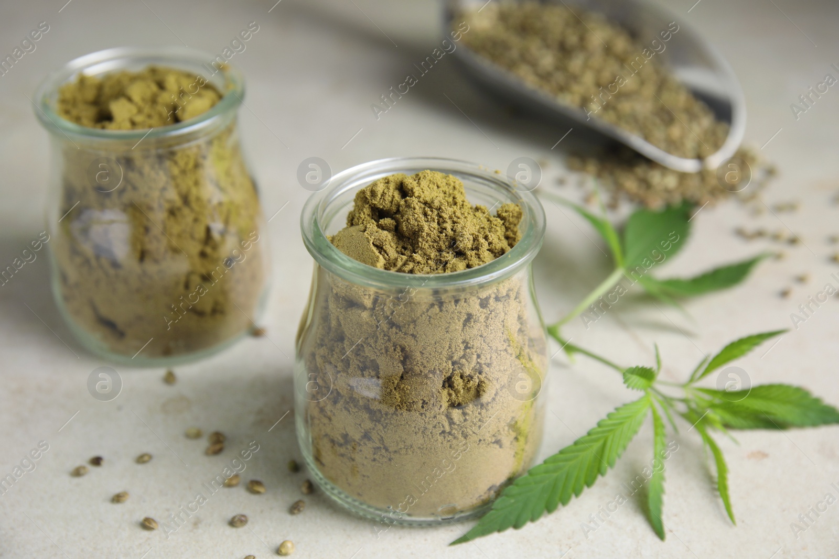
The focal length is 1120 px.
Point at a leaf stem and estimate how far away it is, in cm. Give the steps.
Location: (583, 351)
Endpoints: (548, 330), (623, 371)
Apparent size = √((623 − 548)² + (371 − 330)²) = 85 px
Real size ≈ 2.4 cm
Distance from the camera = focal length × real size ÷ apparent size = 1120 × 2.4 ÷ 85 = 31.6 cm
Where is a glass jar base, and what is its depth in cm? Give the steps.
Location: (138, 357)
Endpoints: (74, 335), (243, 337)
Apparent size = √((243 − 74)² + (337 − 335)²) = 169 px
Real size ≈ 4.7 cm
Distance from the camera = focal length × real size ÷ apparent size = 1120 × 4.7 ÷ 169 = 31.1 cm
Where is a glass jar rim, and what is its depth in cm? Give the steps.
Location: (419, 280)
Endpoints: (300, 223), (544, 230)
Apparent size = √((544 − 300)² + (230 − 223)²) = 244 px
Real size ≈ 5.5 cm
Distance from the camera = focal length × real size ÷ apparent size = 1120 × 5.5 ÷ 244 = 25.2 cm
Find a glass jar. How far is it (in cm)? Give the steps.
Location: (418, 364)
Endpoints: (415, 523), (426, 159)
Apparent size = √((426 − 415)² + (523 − 159)²) = 364 px
Real size ≈ 8.2 cm
Distance from the camera = focal length × real size ÷ apparent size = 1120 × 8.2 ÷ 364 = 25.2 cm
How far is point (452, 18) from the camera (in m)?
0.44
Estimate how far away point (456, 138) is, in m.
0.41
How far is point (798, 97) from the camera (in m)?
0.43
